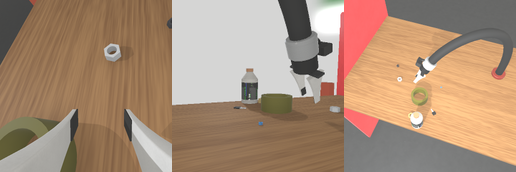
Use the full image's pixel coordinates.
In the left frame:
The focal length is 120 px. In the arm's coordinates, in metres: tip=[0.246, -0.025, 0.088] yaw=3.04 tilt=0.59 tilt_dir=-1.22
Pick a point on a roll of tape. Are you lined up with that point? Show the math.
Roll of tape: at (22, 136)
Spot straight below the gripper: (111, 121)
Gap right in the picture ≈ -0.124 m
Gap up in the picture ≈ -0.020 m
Picture right, in the arm's axes = (cos(yaw), sin(yaw)) = (cos(3.04), sin(3.04)) = (-0.995, 0.101)
Picture up, in the arm's axes = (-sin(yaw), cos(yaw)) = (-0.101, -0.995)
Move = gap right × picture right + gap up × picture up = -0.124 × (-0.995, 0.101) + (-0.020) × (-0.101, -0.995) = (0.125, 0.007) m
Target = tip + move = (0.246, -0.025) + (0.125, 0.007) = (0.371, -0.018) m
Distance to move = √(0.125² + 0.007²) = 0.125 m
Lined up (within 0.02 m)? 0.125 ≥ 0.02, so no
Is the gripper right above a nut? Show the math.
Nut: at (110, 49)
Spot straight below the gripper: (111, 121)
Gap right in the picture ≈ 0.004 m
Gap up in the picture ≈ 0.116 m
Picture right, in the arm's axes = (cos(yaw), sin(yaw)) = (cos(3.04), sin(3.04)) = (-0.995, 0.101)
Picture up, in the arm's axes = (-sin(yaw), cos(yaw)) = (-0.101, -0.995)
Move = gap right × picture right + gap up × picture up = 0.004 × (-0.995, 0.101) + 0.116 × (-0.101, -0.995) = (-0.016, -0.115) m
Target = tip + move = (0.246, -0.025) + (-0.016, -0.115) = (0.230, -0.140) m
Distance to move = √((-0.016)² + (-0.115)²) = 0.116 m
Lined up (within 0.02 m)? 0.116 ≥ 0.02, so no
